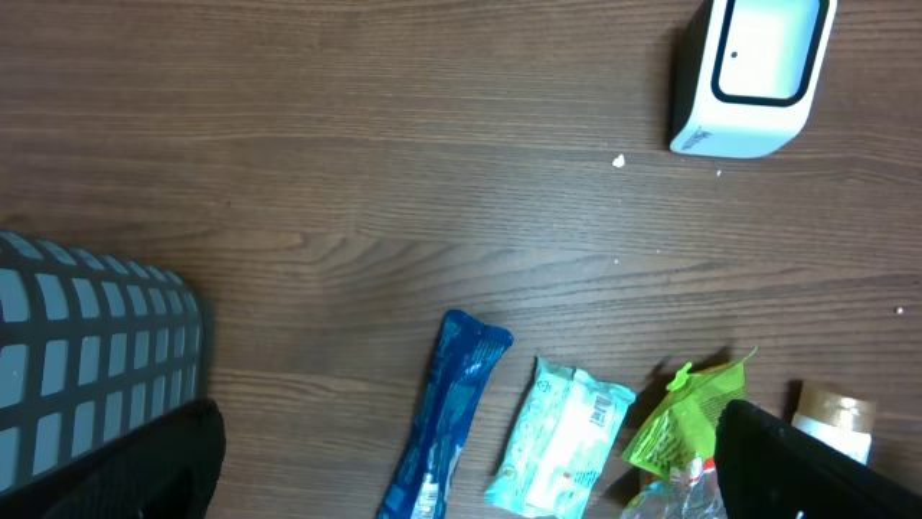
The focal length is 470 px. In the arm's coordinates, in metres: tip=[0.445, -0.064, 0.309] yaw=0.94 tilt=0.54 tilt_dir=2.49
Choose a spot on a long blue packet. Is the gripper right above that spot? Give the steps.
Long blue packet: pixel (476, 343)
Spot straight below the gripper: (456, 332)
Error right in the picture ≈ 0.015 m
Error up in the picture ≈ -0.007 m
Picture right, in the arm's axes = (cos(yaw), sin(yaw)) = (cos(0.94), sin(0.94)) = (0.590, 0.808)
Picture up, in the arm's axes = (-sin(yaw), cos(yaw)) = (-0.808, 0.590)
Move = error right × picture right + error up × picture up = 0.015 × (0.590, 0.808) + (-0.007) × (-0.808, 0.590) = (0.015, 0.008) m
New position = tip + move = (0.445, -0.064) + (0.015, 0.008) = (0.460, -0.056) m
Length of the move = √(0.015² + 0.008²) = 0.017 m
Lined up (within 0.02 m)? 0.017 < 0.02, so yes
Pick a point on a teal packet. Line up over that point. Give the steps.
Teal packet: pixel (574, 408)
Spot straight below the gripper: (456, 332)
Error right in the picture ≈ 0.095 m
Error up in the picture ≈ -0.058 m
Picture right, in the arm's axes = (cos(yaw), sin(yaw)) = (cos(0.94), sin(0.94)) = (0.590, 0.808)
Picture up, in the arm's axes = (-sin(yaw), cos(yaw)) = (-0.808, 0.590)
Move = error right × picture right + error up × picture up = 0.095 × (0.590, 0.808) + (-0.058) × (-0.808, 0.590) = (0.103, 0.043) m
New position = tip + move = (0.445, -0.064) + (0.103, 0.043) = (0.548, -0.021) m
Length of the move = √(0.103² + 0.043²) = 0.112 m
Lined up before the move (within 0.02 m)? 0.112 ≥ 0.02, so no
